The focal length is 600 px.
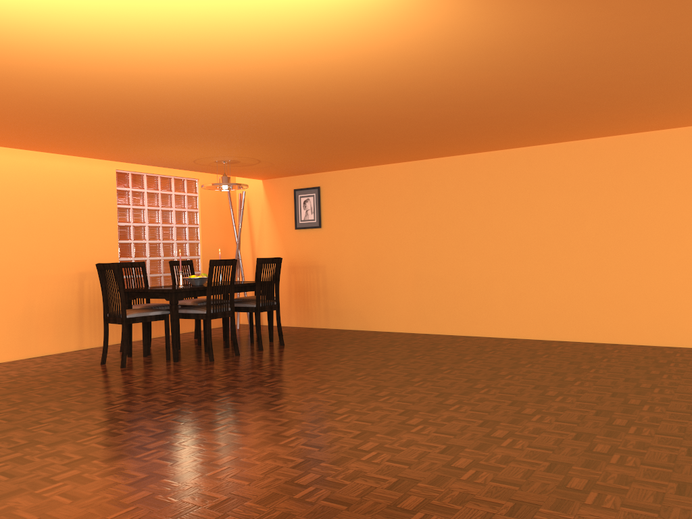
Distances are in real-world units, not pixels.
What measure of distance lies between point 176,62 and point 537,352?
339cm

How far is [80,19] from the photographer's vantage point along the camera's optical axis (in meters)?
2.23

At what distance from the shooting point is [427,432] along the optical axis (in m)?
2.68

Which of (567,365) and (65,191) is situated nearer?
(567,365)

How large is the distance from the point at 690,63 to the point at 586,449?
2007 mm

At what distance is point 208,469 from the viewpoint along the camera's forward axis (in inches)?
90.6

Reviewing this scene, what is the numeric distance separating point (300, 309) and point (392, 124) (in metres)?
3.09

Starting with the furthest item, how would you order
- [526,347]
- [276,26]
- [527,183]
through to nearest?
[527,183]
[526,347]
[276,26]

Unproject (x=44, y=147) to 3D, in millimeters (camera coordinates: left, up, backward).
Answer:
(2349, 873, -4676)

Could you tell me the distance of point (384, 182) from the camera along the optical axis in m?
6.14

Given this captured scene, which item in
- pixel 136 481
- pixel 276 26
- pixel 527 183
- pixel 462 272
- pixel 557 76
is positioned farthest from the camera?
pixel 462 272

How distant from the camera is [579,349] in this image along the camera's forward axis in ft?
15.6

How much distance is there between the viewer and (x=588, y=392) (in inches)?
131

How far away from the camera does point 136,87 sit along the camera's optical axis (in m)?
3.13

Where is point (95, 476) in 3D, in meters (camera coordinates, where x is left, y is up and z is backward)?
(0.95, -0.82, -2.27)

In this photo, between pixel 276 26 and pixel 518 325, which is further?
pixel 518 325

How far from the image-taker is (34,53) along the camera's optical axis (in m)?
2.58

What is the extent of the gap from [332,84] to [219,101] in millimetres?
705

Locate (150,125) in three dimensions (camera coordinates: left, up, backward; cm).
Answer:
(131, 90, -402)

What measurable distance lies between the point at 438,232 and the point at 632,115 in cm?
212

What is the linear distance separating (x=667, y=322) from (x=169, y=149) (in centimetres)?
423

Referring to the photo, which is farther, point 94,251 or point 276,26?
point 94,251

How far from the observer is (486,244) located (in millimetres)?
5554
